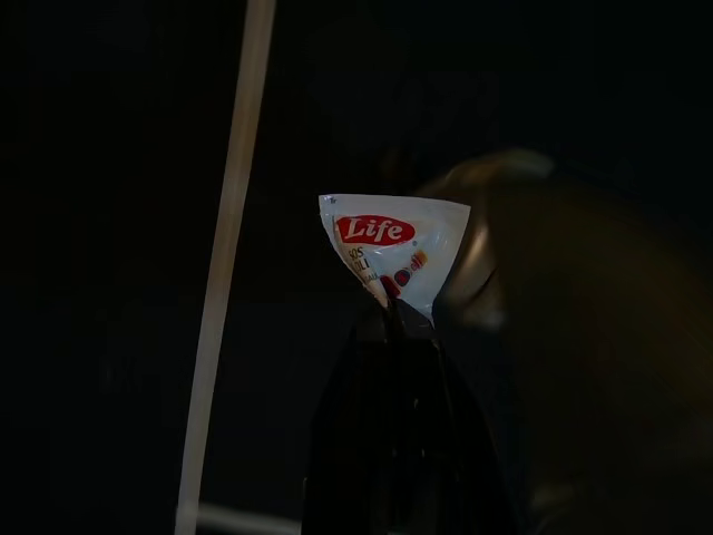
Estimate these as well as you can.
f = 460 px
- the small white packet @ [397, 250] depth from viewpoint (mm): 114
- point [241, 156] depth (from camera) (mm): 534
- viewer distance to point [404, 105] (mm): 544
